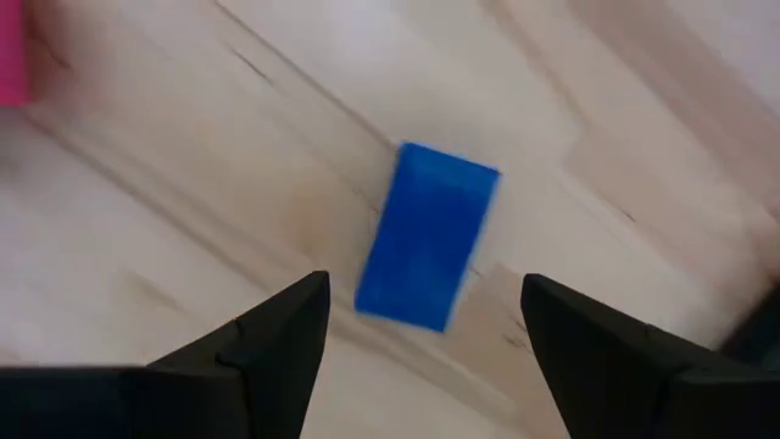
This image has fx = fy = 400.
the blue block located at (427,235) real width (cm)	3.3
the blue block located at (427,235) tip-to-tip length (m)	0.061
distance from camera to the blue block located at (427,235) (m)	0.134
